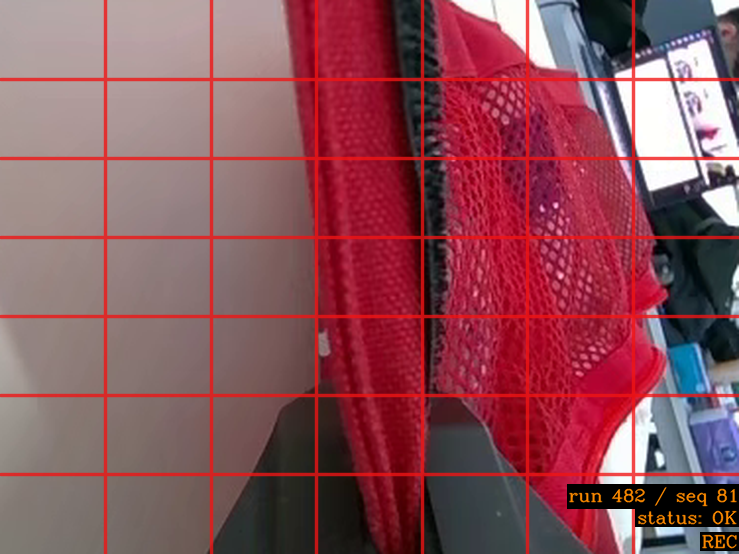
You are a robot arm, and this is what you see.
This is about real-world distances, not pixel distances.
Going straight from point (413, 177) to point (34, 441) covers 2.1in.
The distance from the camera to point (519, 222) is 5.7in.
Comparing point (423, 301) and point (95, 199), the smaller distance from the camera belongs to point (423, 301).
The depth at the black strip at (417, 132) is 2.7in.
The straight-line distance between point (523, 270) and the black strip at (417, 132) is 2.9in.
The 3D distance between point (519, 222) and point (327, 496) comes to 3.6in.
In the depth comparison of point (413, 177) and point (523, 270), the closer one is point (413, 177).
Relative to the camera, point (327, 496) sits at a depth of 2.5in.
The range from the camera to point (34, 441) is 3.3in.
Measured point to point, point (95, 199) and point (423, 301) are 2.3in apart.
